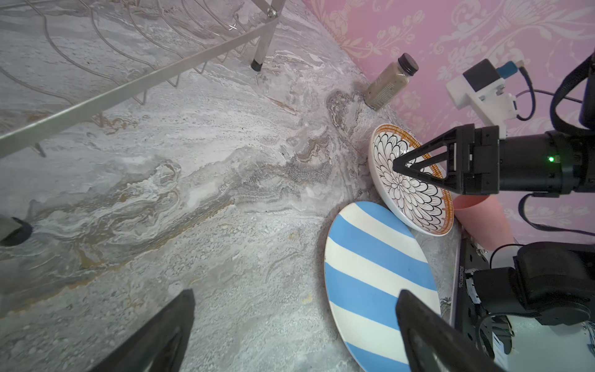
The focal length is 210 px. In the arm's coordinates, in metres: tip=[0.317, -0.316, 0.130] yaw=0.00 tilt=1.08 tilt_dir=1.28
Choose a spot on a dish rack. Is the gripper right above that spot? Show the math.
Dish rack: pixel (193, 21)
Going straight down, the gripper lands at: (228, 309)
Error right in the picture ≈ -0.109 m
Error up in the picture ≈ 0.350 m
Picture right, in the arm's axes = (cos(yaw), sin(yaw)) = (cos(0.00), sin(0.00)) = (1.000, 0.000)
Picture up, in the arm's axes = (-sin(yaw), cos(yaw)) = (0.000, 1.000)
Move = error right * picture right + error up * picture up = -0.109 * (1.000, 0.000) + 0.350 * (0.000, 1.000) = (-0.109, 0.350) m
New position = tip + move = (0.317, -0.316) + (-0.109, 0.350) = (0.208, 0.034) m
Distance to move = sqrt((-0.109)^2 + 0.350^2) = 0.367 m
Lined up (within 0.02 m)? 0.367 >= 0.02, so no
